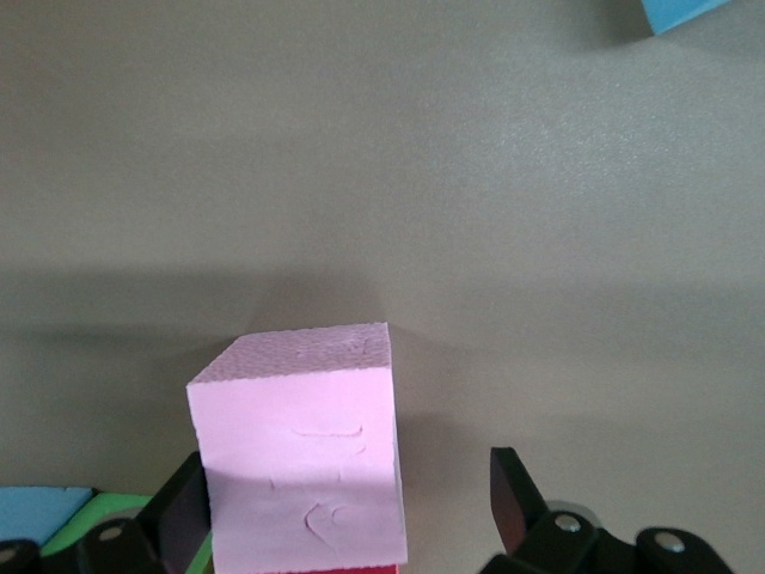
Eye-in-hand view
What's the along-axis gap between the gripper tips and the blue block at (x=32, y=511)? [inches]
0.6 in.
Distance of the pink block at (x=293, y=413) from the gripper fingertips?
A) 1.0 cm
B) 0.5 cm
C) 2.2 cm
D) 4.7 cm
D
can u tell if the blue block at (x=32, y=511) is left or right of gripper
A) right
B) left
B
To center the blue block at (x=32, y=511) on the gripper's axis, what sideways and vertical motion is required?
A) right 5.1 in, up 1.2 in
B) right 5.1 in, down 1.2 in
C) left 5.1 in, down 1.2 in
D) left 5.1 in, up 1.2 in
C
